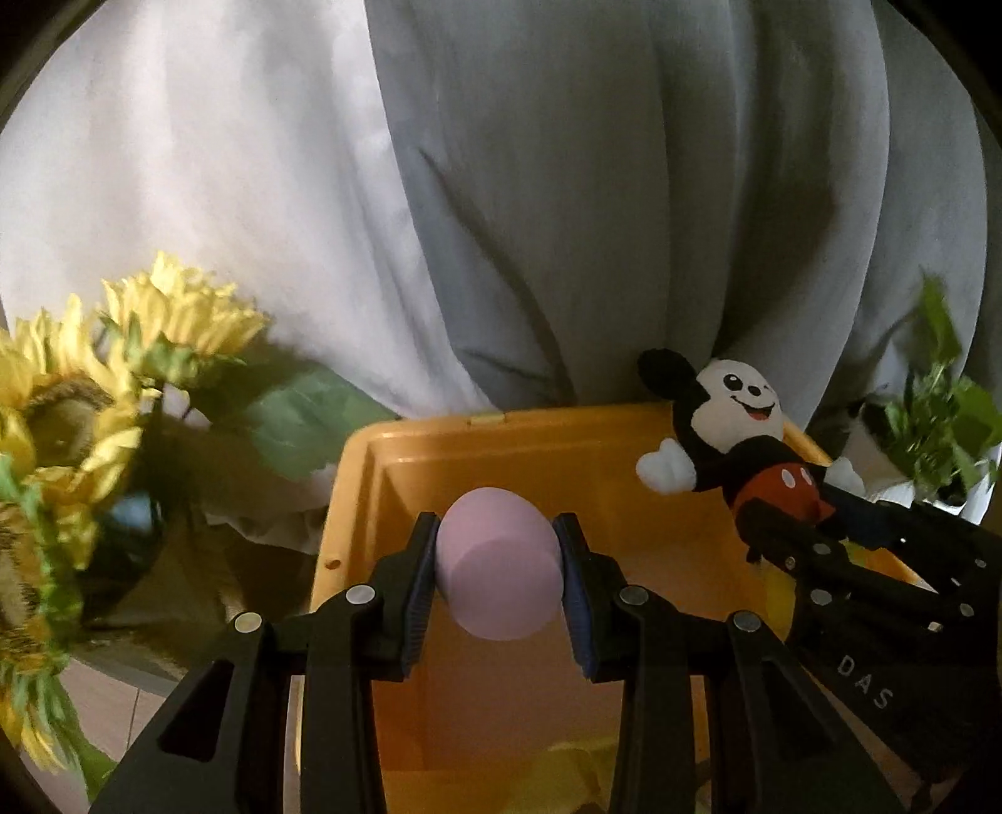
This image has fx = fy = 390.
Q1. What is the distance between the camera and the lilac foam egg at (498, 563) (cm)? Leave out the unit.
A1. 9.1

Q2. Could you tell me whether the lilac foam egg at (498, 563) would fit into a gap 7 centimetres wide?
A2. Yes

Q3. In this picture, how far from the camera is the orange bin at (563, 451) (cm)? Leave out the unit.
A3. 22.2

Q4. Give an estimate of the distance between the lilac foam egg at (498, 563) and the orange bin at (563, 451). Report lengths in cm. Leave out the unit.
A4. 13.8

